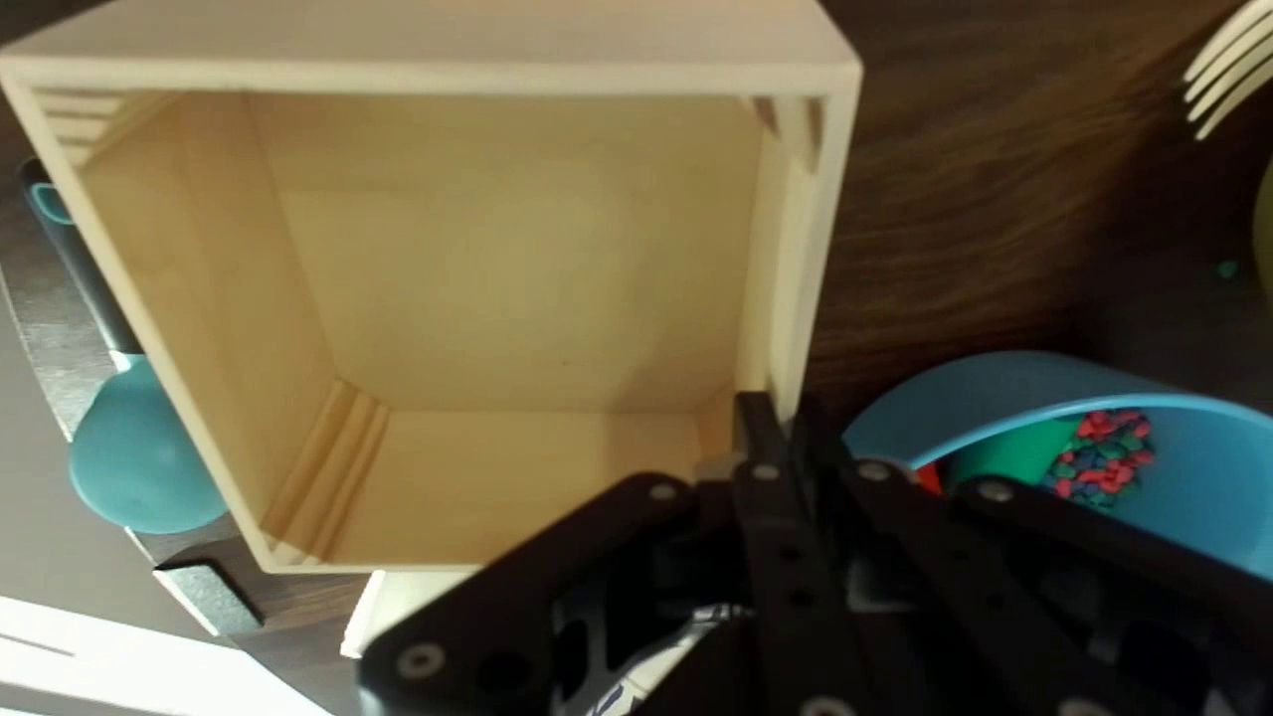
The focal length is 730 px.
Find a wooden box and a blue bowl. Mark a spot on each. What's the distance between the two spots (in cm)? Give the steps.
Wooden box: at (453, 215), depth: about 19.7 cm
Blue bowl: at (988, 394), depth: about 22.8 cm
Difference across the image: about 16.7 cm
Depth difference = 22.8 - 19.7 = 3.1 cm
Distance = sqrt(difference across the image^2 + depth difference^2) = sqrt(16.7^2 + 3.1^2) = 17.0 cm
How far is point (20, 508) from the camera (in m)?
0.631
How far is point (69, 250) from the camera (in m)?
0.220
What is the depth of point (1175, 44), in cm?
20.4
